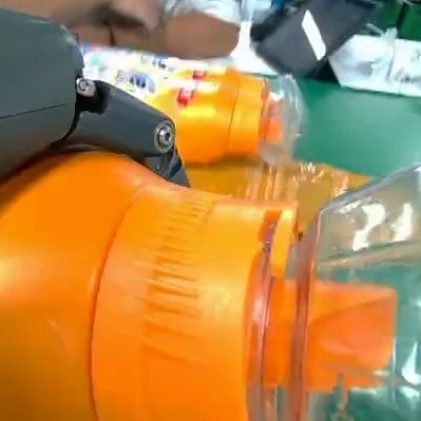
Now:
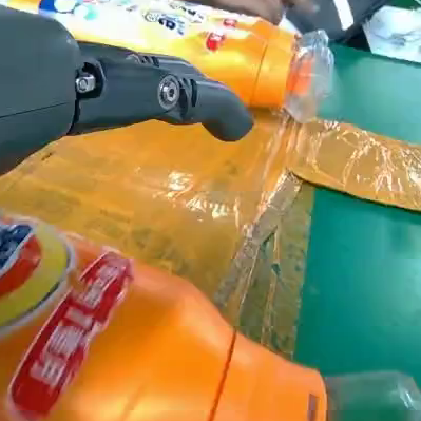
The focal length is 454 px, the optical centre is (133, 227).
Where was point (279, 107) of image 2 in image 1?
[253, 154]
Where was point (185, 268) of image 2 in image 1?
hidden
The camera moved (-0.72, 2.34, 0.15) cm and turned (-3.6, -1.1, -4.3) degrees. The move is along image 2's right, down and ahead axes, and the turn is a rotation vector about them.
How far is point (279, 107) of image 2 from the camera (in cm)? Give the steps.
Match in image 1: (253, 154)
Lens distortion: small
Corrected for the turn = (253, 154) rotated by (3.6, 1.1, 4.3) degrees = (270, 134)
Disparity in y = 134 − 107 = 27 px
Pixels from centre = 134 − 227 = -93 px
Depth = (focal length × move down − pixels from centre × move ahead) / disparity = (454 × 2.34 − (-93) × 0.15) / 27 = (1062.36 − (-13.95)) / 27 = 1076.31 / 27 = 39.9 cm
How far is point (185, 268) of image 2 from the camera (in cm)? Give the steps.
Match in image 1: hidden, so can't triangulate
Depth ≈ 23.9 cm
